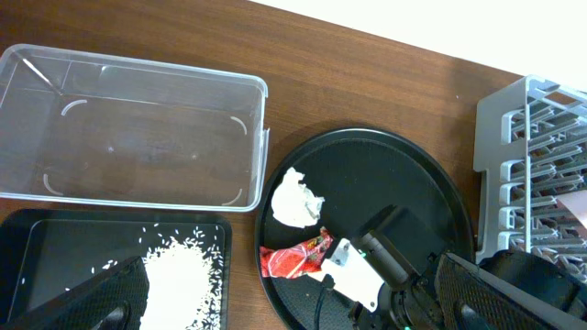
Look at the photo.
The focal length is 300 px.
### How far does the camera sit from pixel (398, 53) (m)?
0.607 metres

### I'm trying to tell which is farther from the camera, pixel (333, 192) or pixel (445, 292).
pixel (333, 192)

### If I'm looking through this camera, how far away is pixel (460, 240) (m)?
0.508 metres

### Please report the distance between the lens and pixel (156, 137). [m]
0.456 metres

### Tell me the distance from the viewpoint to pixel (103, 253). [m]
0.396 metres

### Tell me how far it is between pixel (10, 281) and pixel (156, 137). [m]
0.246 metres

